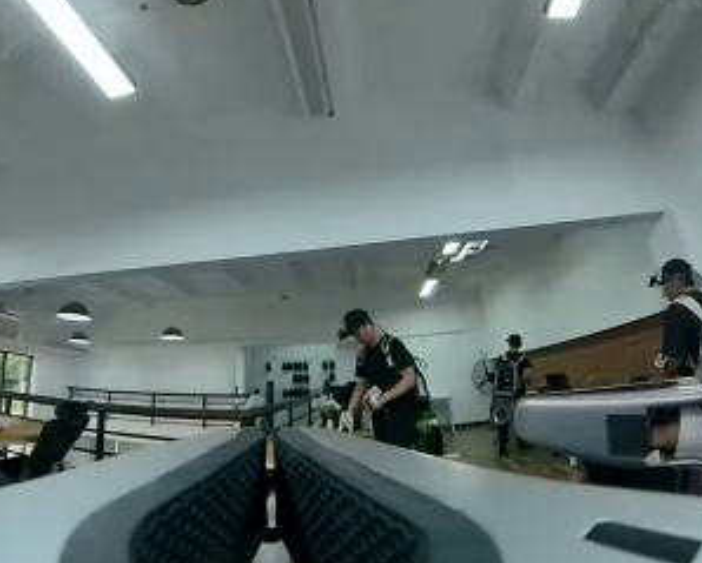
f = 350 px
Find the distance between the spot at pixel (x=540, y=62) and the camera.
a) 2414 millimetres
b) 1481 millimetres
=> a
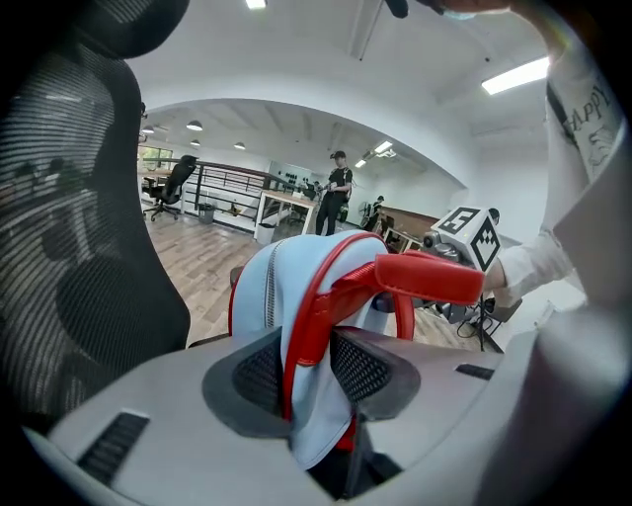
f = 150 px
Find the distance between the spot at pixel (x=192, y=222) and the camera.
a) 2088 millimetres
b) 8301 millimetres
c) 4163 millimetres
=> a
